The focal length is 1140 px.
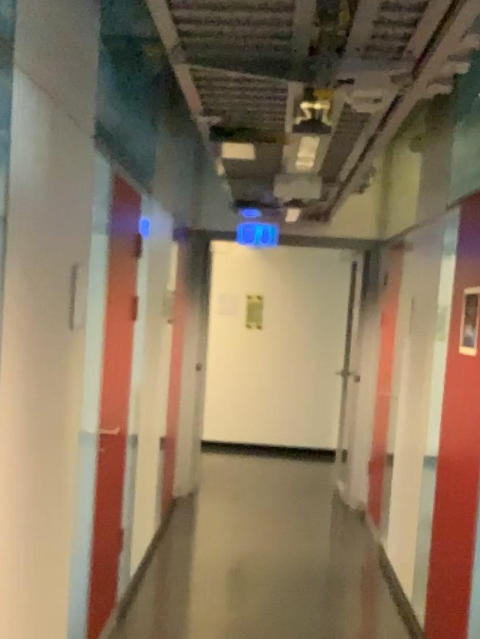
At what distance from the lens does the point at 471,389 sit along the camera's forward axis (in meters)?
4.74

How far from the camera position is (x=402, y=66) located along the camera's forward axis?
3.30 m

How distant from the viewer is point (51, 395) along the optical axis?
11.5ft

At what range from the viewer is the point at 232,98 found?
4.19 metres

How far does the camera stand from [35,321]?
10.6ft

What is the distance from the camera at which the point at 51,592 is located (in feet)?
12.1

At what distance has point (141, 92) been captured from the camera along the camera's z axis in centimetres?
430

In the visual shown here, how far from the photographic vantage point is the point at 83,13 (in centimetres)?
339
